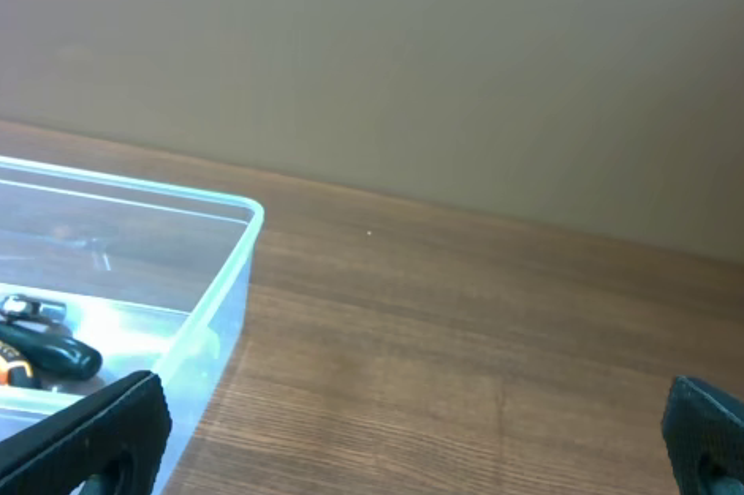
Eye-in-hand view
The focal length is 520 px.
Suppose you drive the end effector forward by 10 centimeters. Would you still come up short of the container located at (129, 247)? yes
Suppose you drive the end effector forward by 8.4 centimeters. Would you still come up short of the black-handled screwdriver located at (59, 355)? yes
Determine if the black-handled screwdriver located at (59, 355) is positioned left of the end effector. yes
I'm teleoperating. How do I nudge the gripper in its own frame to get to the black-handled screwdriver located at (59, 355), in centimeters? It's 20.6 centimeters to the left, 12.4 centimeters down and 15.7 centimeters forward in the gripper's frame.
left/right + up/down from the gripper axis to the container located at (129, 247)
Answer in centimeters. In the gripper's own frame, pointing the fingers straight at the container located at (129, 247) calls for a shift of 19.7 centimeters to the left and 9.5 centimeters down.
